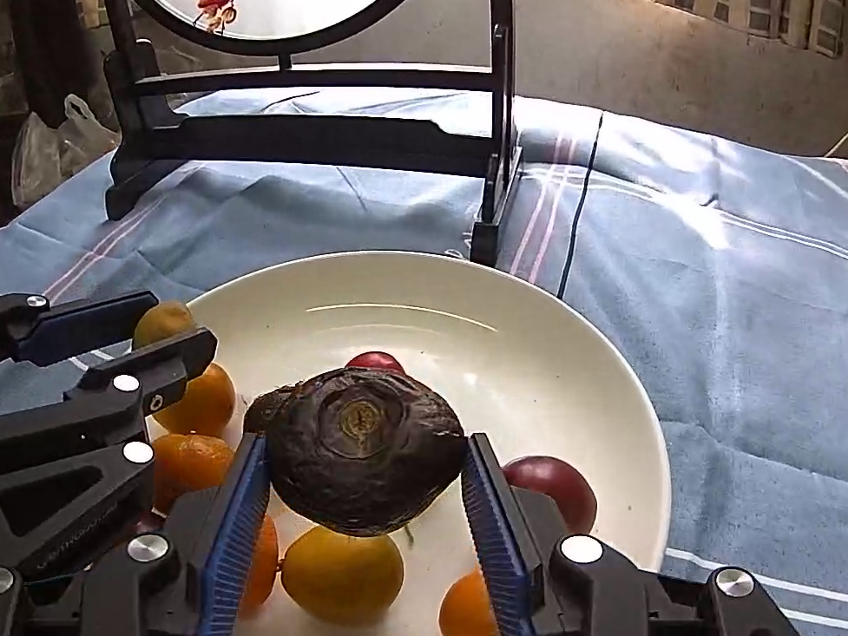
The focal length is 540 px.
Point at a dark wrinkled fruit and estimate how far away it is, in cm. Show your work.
Pixel: (365, 448)
Edge pixels: (287, 398), (433, 499)
Size in the image = √((433 − 287)² + (499 − 398)²) = 178 px
Physical size ≈ 4.1 cm
Distance from the camera = focal length × physical size / size in the image = 540 × 4.1 / 178 = 12.4 cm
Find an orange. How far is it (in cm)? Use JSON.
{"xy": [467, 616], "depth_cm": 14.6}
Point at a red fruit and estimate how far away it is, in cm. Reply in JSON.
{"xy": [559, 479], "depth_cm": 17.0}
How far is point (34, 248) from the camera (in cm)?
41.3
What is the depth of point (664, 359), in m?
0.26
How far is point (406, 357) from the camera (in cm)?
27.3
